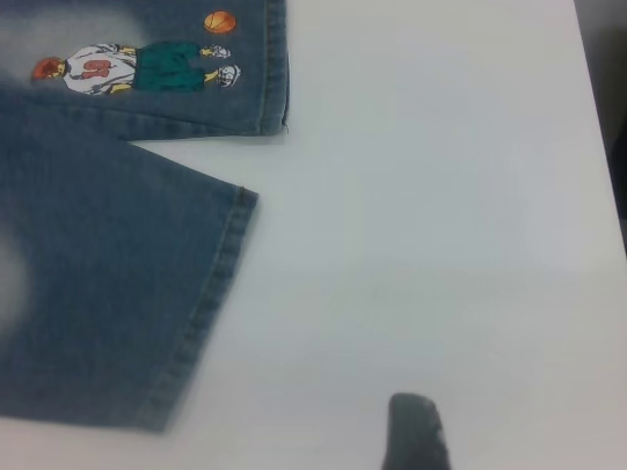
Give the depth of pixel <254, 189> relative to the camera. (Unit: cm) 52.4 centimeters from the camera.
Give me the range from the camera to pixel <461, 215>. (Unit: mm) Pixel <461, 215> sits about 509 millimeters away.
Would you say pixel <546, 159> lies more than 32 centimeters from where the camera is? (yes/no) yes
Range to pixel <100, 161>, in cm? Estimated at 53.3 centimeters.
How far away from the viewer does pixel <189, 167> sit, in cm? 53.5 centimeters.
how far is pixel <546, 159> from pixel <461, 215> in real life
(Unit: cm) About 8.8 centimeters apart.
